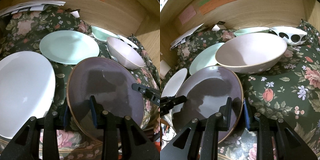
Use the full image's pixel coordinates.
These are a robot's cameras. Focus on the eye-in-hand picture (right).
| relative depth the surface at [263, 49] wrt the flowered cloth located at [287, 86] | 7.4 cm |
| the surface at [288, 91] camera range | 10.4 cm |
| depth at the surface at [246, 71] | 12.3 cm |
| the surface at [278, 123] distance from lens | 5.8 cm |
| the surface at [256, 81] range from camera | 14.2 cm |
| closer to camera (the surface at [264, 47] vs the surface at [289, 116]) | The surface at [289, 116] |
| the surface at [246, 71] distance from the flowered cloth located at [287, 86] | 7.5 cm |
